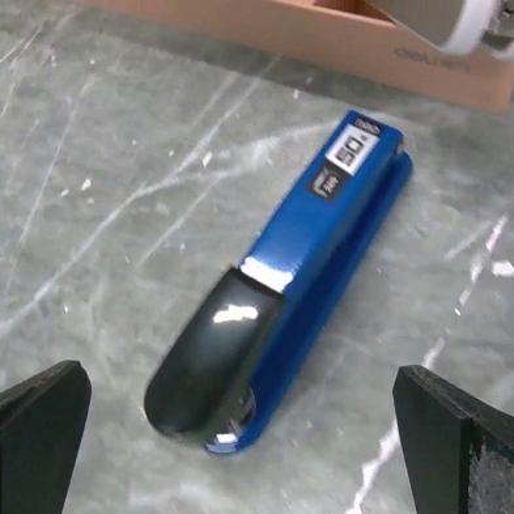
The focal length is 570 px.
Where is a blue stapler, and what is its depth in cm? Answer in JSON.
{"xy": [229, 366], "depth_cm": 19.2}
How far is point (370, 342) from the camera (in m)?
0.24
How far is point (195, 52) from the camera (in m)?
0.29
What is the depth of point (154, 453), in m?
0.26
